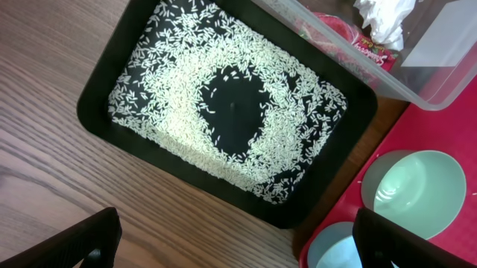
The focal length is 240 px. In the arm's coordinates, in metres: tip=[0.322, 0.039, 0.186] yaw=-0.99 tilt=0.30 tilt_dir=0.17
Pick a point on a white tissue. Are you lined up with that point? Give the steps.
White tissue: at (383, 13)
Spot straight below the gripper: (218, 133)
Offset right in the picture ≈ 0.170 m
Offset up in the picture ≈ 0.130 m
Picture right, in the arm's axes = (cos(yaw), sin(yaw)) = (cos(-0.99), sin(-0.99)) = (0.549, -0.836)
Picture up, in the arm's axes = (-sin(yaw), cos(yaw)) = (0.836, 0.549)
Move = offset right × picture right + offset up × picture up = 0.170 × (0.549, -0.836) + 0.130 × (0.836, 0.549) = (0.202, -0.071) m
New position = tip + move = (0.322, 0.039) + (0.202, -0.071) = (0.524, -0.032) m
Length of the move = √(0.202² + (-0.071)²) = 0.214 m
Lined up (within 0.02 m)? 0.214 ≥ 0.02, so no
